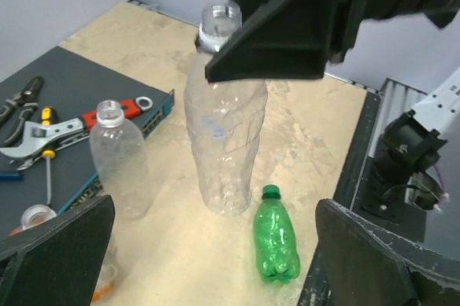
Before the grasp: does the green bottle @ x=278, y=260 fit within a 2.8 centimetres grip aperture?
No.
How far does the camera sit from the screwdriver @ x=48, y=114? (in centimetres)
56.4 centimetres.
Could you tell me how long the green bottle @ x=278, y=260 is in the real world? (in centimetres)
15.2 centimetres.
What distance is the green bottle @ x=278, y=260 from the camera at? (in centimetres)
48.0 centimetres.
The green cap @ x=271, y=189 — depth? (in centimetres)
56.8 centimetres.
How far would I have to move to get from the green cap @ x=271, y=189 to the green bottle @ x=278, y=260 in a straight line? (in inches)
4.9 inches.
